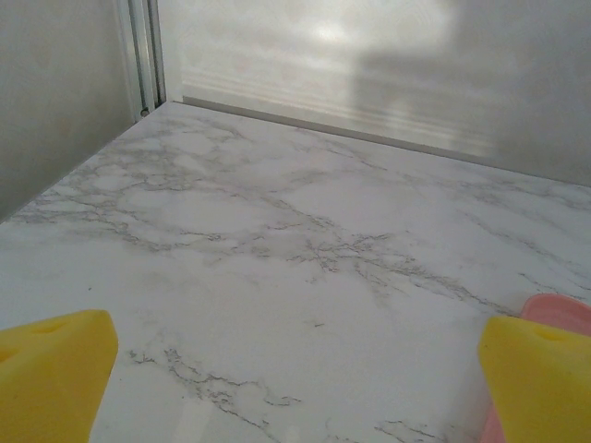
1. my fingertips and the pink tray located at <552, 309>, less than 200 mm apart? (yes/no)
No.
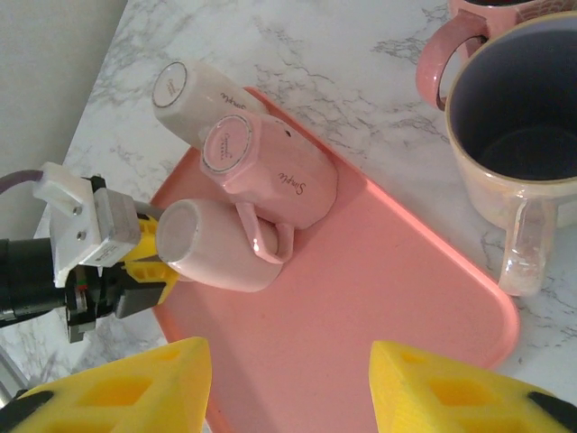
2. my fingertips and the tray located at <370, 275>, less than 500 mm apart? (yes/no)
Yes.
